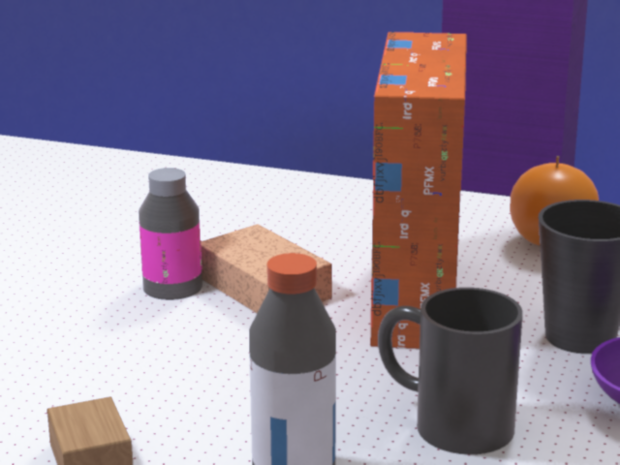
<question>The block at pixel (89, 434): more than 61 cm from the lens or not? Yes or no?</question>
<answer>yes</answer>
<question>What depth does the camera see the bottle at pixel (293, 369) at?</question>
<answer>around 81.3 cm</answer>
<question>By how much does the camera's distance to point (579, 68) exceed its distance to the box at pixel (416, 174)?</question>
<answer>around 145.6 cm</answer>
